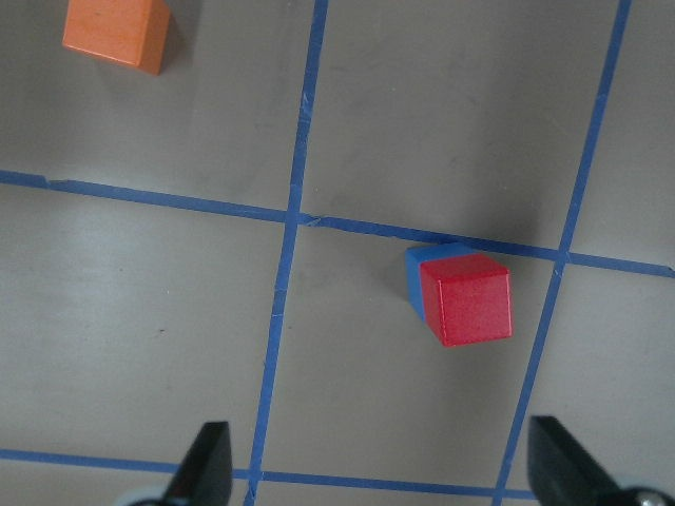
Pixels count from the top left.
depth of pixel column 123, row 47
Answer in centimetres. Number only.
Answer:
31.6
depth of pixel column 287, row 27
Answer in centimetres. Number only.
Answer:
36.7
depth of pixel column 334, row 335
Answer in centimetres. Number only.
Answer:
42.5
